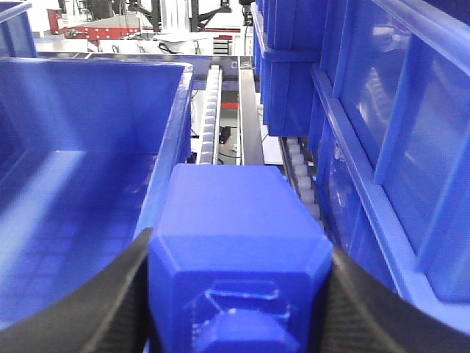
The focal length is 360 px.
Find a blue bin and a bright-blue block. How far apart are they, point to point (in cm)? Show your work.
Blue bin: at (87, 163), depth ≈ 64.0 cm
Bright-blue block: at (239, 250), depth ≈ 8.4 cm
Gap across the image ≈ 26.0 cm
Depth gap = 64.0 - 8.4 = 55.6 cm
Distance = √(gap across the image² + depth gap²) = √(26.0² + 55.6²) = 61.4 cm
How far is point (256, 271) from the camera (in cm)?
7.8
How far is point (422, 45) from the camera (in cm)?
27.1
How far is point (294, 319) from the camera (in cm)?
8.2
